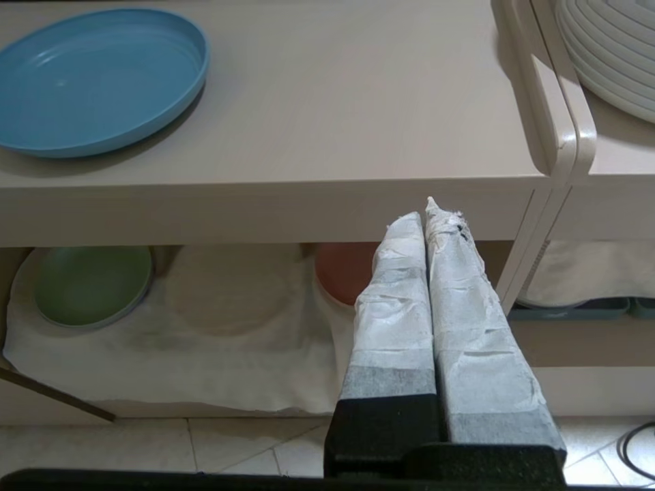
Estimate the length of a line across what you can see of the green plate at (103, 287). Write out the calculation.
Actual size ≈ 20.1 cm
Edges: (33, 287), (149, 287)
Size in pixels = 149 − 33 = 116 px
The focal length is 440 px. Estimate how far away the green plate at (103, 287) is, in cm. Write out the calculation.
Distance = focal length × actual size ÷ size in pixels = 440 × 20.1 ÷ 116 = 76.2 cm
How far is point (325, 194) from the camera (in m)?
0.34
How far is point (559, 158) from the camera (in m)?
0.32
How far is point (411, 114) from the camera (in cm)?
36.8
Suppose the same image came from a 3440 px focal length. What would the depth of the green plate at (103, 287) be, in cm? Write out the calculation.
Distance = focal length × actual size ÷ size in pixels = 3440 × 20.1 ÷ 116 = 596.1 cm
